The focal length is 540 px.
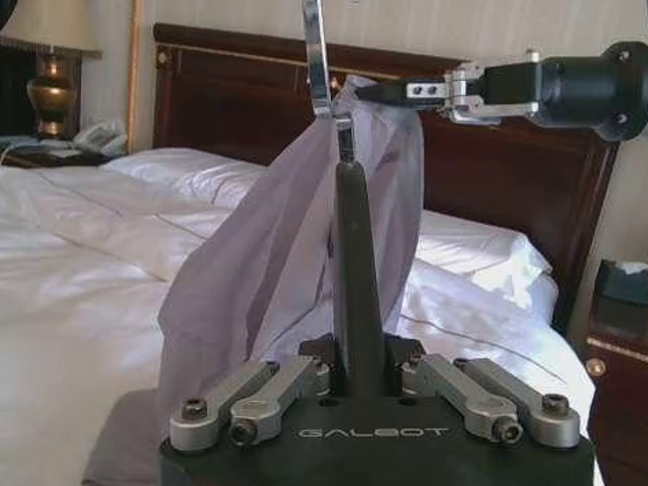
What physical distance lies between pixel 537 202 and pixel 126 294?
1.364 metres

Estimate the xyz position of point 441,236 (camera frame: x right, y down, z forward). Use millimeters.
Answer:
(354, -19, 1629)

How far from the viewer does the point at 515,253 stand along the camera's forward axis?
1573 millimetres

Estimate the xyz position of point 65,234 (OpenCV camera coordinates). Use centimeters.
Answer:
(-65.6, -2.3, 137.1)

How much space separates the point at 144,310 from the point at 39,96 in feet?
6.414

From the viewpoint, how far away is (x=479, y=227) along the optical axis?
5.888ft

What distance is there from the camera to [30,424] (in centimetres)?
72.2

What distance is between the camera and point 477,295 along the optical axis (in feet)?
3.976

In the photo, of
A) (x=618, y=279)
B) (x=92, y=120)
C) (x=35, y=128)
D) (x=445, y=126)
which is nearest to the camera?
(x=618, y=279)

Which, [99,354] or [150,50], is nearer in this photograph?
[99,354]

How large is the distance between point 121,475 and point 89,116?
2547mm

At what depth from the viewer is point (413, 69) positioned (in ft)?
6.198

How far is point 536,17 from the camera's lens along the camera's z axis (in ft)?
5.691

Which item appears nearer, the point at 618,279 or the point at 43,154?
the point at 618,279

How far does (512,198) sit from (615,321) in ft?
1.873

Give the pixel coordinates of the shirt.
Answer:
[257, 280]

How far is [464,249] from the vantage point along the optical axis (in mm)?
1546

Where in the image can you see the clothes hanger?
(313, 19)

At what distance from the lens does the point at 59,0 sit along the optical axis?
2.350m
